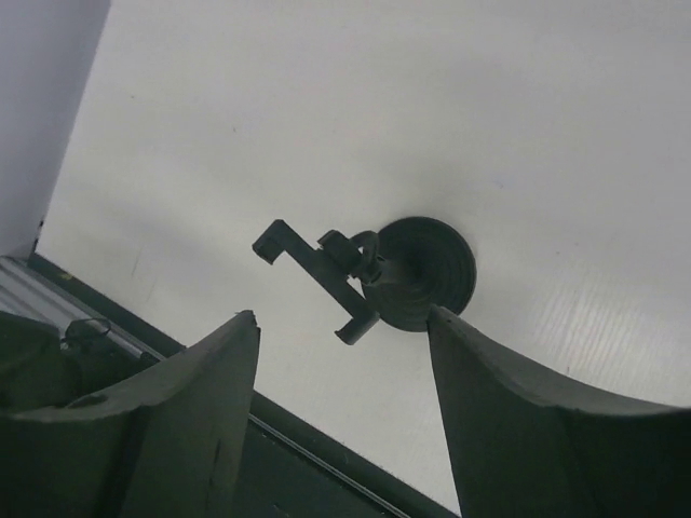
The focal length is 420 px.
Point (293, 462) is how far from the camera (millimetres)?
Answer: around 455 millimetres
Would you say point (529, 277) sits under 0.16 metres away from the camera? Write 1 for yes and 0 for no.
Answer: 0
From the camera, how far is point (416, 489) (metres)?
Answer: around 0.408 metres
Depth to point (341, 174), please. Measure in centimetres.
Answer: around 45.2 centimetres
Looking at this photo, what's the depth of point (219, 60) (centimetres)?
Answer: around 52.2 centimetres
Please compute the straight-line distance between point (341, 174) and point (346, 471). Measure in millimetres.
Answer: around 311 millimetres
